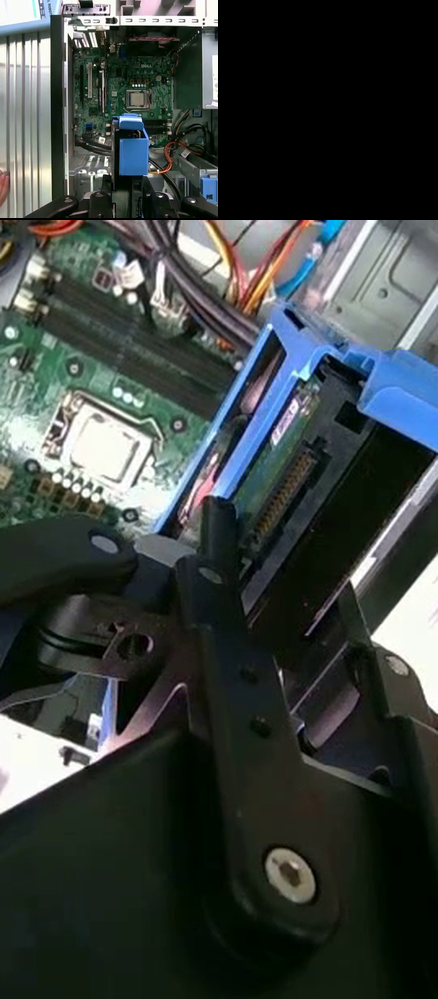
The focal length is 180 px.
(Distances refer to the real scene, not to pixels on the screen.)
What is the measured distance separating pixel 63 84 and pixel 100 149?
160mm

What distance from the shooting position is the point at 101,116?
447mm

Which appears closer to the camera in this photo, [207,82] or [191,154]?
[207,82]

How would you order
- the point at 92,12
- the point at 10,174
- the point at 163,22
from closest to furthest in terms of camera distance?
1. the point at 163,22
2. the point at 92,12
3. the point at 10,174

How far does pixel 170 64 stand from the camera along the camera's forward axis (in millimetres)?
447

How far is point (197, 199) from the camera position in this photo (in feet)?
0.337

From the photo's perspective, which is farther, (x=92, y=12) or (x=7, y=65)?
(x=7, y=65)

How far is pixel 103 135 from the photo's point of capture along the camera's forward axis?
44.0 centimetres

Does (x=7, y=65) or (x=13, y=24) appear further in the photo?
(x=7, y=65)

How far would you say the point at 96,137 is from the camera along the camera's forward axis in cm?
44.2

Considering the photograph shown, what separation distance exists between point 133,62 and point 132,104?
0.343 ft

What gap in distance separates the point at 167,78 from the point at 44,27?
323mm

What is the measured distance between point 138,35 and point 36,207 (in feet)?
1.576

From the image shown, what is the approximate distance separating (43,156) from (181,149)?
1.135ft

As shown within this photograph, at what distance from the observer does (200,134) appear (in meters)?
0.453

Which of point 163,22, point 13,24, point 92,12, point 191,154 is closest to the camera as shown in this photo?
point 163,22

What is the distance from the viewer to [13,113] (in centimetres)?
47.0

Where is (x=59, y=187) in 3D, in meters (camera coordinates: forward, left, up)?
(0.293, 0.081, -0.129)

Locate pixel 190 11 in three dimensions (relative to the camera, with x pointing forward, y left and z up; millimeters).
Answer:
(429, -197, 237)

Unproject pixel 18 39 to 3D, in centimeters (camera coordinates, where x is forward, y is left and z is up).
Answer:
(46.9, 23.2, 18.0)

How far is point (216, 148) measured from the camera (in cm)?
42.4

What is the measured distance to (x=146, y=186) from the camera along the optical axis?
4.88 inches

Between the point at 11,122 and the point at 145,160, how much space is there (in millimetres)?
446
